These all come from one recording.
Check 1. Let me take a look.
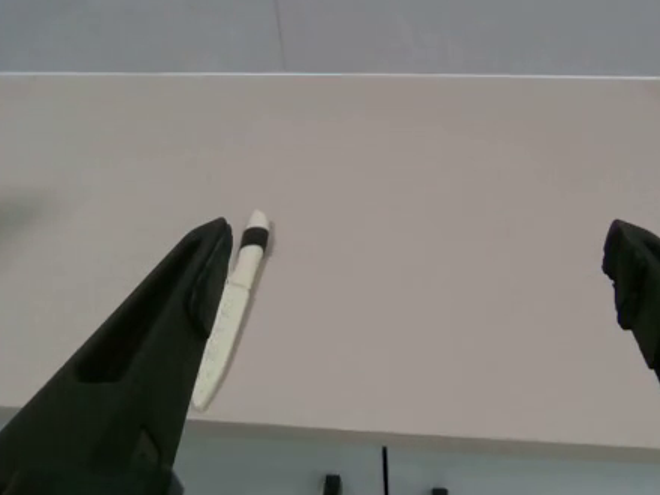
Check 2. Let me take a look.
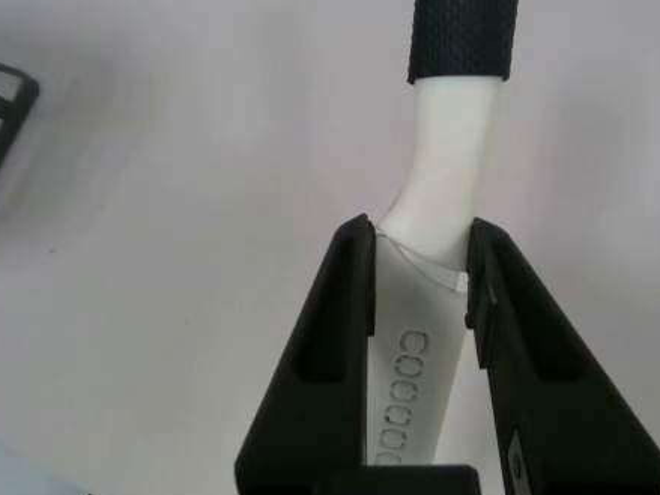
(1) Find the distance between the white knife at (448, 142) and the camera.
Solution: 0.10m.
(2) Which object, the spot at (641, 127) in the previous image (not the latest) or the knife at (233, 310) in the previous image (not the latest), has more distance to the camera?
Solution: The spot at (641, 127) in the previous image (not the latest).
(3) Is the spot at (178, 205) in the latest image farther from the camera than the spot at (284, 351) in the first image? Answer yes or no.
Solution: No.
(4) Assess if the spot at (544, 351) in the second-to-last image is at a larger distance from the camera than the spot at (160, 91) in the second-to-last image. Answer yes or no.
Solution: No.
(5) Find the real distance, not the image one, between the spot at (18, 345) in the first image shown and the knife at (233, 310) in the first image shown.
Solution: 0.14m.
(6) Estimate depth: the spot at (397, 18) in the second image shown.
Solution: 0.24m.
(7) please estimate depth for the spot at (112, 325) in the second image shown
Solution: 0.25m.
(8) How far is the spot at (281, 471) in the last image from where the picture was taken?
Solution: 0.06m.
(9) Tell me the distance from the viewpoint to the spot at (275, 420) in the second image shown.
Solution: 0.07m.
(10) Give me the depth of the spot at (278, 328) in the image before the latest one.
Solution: 0.33m.
